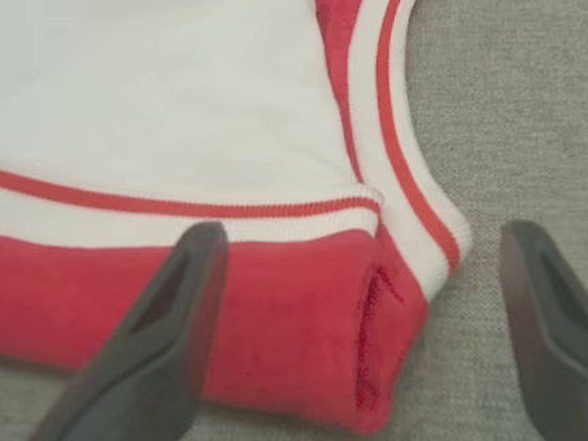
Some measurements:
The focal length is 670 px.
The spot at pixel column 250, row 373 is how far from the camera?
121 mm
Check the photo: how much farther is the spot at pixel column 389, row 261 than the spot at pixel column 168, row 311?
39 mm
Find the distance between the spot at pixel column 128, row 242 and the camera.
138 mm
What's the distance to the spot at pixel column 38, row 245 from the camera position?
143 mm
